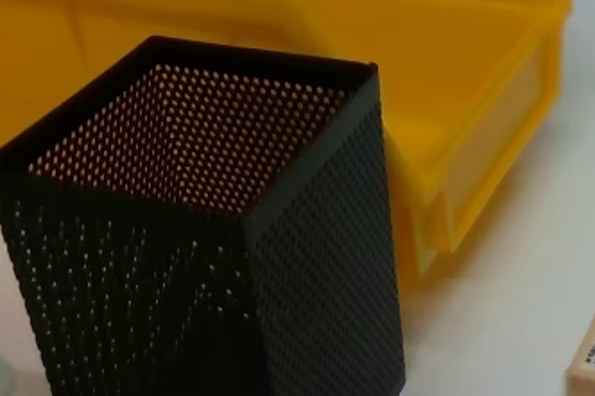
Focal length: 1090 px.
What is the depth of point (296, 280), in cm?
25.1
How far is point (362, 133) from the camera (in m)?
0.272
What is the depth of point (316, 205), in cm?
25.4
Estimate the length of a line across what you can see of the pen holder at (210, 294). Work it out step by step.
Actual size ≈ 9.8 cm
Opposite edges: (29, 318), (397, 284)
Apparent size = √((397 − 29)² + (318 − 284)²) = 370 px
